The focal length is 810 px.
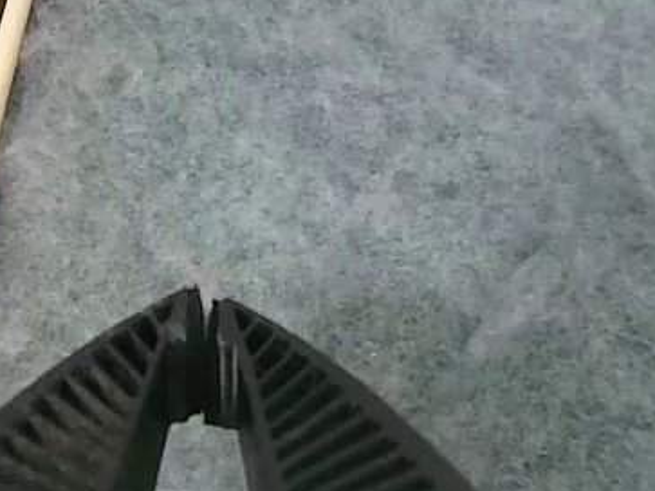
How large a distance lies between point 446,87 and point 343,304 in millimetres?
63

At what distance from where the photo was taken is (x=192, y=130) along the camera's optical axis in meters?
0.19

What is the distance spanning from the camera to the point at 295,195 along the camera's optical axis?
0.19 m

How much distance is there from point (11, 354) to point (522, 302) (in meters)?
0.11

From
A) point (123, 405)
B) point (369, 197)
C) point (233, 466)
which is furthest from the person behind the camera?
point (369, 197)

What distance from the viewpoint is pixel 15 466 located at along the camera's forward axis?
0.09 meters

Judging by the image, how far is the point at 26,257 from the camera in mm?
175

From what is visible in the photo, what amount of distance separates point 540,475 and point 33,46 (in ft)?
0.49

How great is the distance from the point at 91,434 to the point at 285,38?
131 mm

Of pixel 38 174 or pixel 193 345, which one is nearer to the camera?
pixel 193 345

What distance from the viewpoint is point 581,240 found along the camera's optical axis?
19.2cm

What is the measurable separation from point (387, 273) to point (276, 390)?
7.9cm

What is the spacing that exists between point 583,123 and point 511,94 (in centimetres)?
1.8

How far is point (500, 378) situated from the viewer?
17.9cm

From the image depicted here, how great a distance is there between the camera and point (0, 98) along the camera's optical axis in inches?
7.27

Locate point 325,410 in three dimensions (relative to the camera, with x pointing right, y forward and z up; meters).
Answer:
(0.000, 0.104, -0.020)

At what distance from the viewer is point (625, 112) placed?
0.21 metres

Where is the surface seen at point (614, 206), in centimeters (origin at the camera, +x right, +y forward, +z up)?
(6.7, 19.7, 0.9)

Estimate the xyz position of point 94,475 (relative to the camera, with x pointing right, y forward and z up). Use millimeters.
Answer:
(-26, 90, -25)

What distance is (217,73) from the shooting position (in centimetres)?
19.7

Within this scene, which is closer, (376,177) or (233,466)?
(233,466)

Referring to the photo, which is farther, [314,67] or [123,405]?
[314,67]

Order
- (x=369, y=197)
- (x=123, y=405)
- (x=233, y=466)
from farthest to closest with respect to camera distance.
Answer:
(x=369, y=197), (x=233, y=466), (x=123, y=405)
